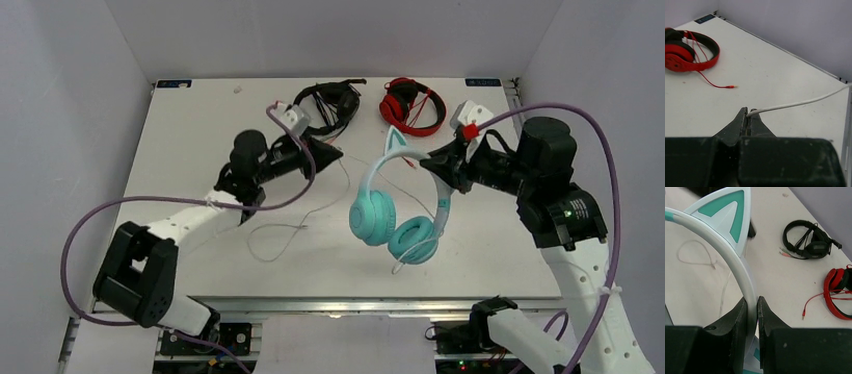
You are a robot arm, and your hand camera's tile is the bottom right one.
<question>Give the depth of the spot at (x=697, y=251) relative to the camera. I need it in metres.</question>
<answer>Around 0.542 metres</answer>
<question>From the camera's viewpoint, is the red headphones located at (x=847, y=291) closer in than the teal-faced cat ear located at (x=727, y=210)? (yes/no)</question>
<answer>No</answer>
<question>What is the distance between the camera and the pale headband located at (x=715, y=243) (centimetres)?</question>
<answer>Around 11.1 centimetres</answer>
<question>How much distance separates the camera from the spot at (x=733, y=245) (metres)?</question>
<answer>Around 0.115 metres</answer>
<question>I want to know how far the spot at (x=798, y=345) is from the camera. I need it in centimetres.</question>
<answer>Around 3.2 centimetres</answer>
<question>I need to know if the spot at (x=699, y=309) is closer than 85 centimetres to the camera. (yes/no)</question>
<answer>Yes</answer>
